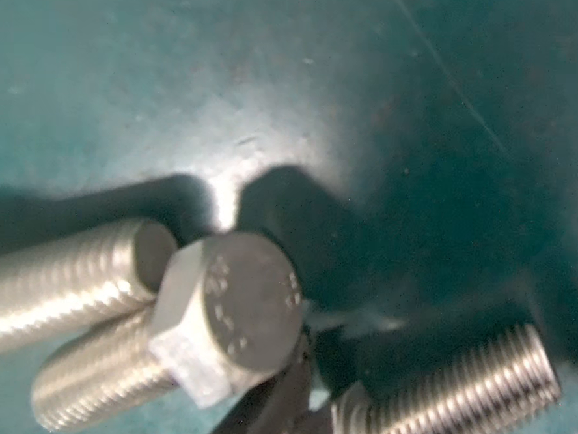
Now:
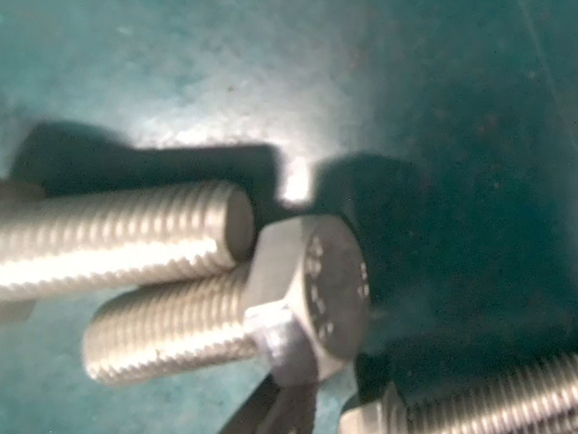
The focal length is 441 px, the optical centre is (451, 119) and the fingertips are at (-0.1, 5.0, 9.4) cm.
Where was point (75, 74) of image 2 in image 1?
out of view
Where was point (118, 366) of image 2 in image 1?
[65, 413]
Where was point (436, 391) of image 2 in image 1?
[398, 384]
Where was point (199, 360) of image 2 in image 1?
[133, 395]
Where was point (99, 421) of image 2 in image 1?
out of view
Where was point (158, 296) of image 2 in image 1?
[92, 338]
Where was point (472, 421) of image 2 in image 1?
[428, 409]
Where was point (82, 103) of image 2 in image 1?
out of view
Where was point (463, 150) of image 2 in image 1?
[365, 142]
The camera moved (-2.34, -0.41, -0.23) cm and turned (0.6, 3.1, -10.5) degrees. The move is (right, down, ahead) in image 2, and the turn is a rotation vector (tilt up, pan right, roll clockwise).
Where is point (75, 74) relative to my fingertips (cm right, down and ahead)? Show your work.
Same point in image 1: out of view, so can't triangulate
Depth by eye ≈ 8.0 cm
Right of the camera = (x − centre x) × depth ÷ focal length = (75 − 451) × 8.0 ÷ 441 = -6.8 cm
Down from the camera = (y − centre y) × depth ÷ focal length = (74 − 119) × 8.0 ÷ 441 = -0.8 cm
Offset = (right, down, depth) − fingertips = (-6.8, -0.8, 8.0) − (-0.1, 5.0, 9.4) = (-6.7, -5.8, -1.4) cm
Is that point where the fingertips would close? no
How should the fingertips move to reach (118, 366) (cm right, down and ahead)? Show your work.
Same point in image 1: (65, 413)
Lens distortion: small
Without the rotation = (65, 413) rotated by (-0.6, -3.1, 10.5) degrees = (-34, 354)
Parallax in x = -34 − 118 = -152 px
Pixels from centre = -34 − 451 = -485 px
Depth = (focal length × move right − pixels from centre × move ahead) ÷ parallax = (441 × (-2.34) − (-485) × (-0.23)) ÷ (-152) = (-1031.94 − 111.55) ÷ (-152) = -1143.49 ÷ (-152) = 7.5 cm
Right of the camera ≈ -5.7 cm
Down from the camera ≈ 4.0 cm
Offset = (right, down, depth) − fingertips = (-5.7, 4.0, 7.5) − (-0.1, 5.0, 9.4) = (-5.6, -1.0, -1.9) cm
Is that point where the fingertips would close? no
